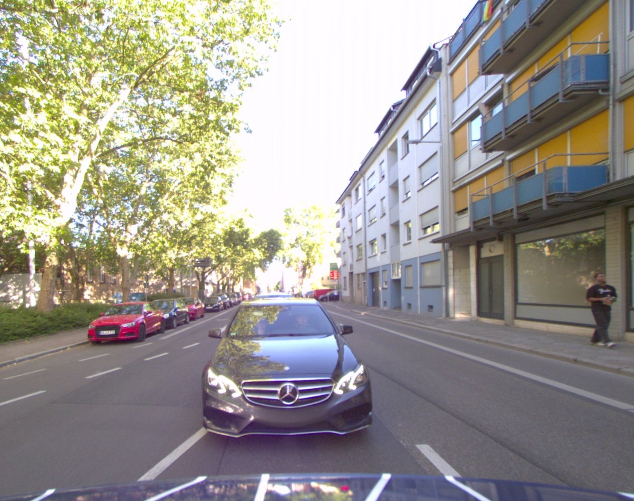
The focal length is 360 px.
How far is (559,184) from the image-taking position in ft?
33.8

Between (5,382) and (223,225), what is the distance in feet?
87.3

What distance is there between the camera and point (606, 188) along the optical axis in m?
10.4

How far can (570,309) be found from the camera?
11548mm

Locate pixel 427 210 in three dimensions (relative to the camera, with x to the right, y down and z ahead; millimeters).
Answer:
(5790, -2039, 21121)

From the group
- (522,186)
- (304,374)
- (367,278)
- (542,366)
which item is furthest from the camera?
(367,278)

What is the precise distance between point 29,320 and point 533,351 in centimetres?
1624

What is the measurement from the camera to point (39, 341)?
1150 cm

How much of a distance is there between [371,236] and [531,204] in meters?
21.3

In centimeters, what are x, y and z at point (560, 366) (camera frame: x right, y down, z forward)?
(524, 260, 844)

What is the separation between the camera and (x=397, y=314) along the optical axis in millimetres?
22719

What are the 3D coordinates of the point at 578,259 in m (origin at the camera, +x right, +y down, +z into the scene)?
(9.09, 0.48, 14.27)

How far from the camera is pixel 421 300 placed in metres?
21.7

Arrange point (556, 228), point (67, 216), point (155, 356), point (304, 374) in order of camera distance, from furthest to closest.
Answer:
point (67, 216), point (556, 228), point (155, 356), point (304, 374)

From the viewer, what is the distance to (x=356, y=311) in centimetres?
2772

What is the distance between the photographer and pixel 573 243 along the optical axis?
13377 mm

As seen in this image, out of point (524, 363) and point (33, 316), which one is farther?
point (33, 316)

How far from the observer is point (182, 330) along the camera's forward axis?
16026mm

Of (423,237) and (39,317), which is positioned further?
(423,237)

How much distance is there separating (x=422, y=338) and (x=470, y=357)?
355 cm

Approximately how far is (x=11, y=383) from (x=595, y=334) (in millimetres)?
13177

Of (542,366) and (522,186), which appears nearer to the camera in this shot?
(542,366)

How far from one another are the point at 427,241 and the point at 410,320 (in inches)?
187
